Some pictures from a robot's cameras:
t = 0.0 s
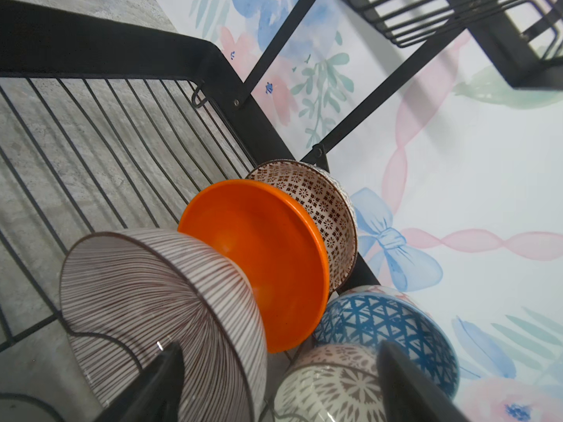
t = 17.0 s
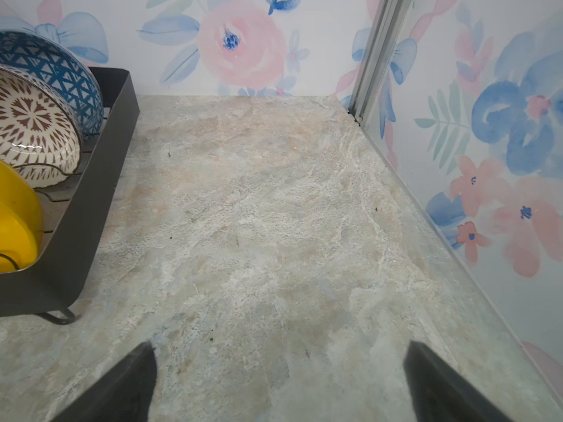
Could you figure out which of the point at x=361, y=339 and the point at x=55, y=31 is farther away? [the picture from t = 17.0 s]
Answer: The point at x=55, y=31
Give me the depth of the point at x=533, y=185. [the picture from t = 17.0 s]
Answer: Approximately 265 millimetres
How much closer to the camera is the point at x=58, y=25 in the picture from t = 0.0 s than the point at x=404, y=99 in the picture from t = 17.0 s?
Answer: 264 millimetres
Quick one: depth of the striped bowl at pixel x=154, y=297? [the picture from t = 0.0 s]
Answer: Approximately 157 millimetres
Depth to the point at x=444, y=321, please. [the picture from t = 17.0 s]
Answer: Approximately 245 millimetres
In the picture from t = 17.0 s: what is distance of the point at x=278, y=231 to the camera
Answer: Approximately 289 millimetres
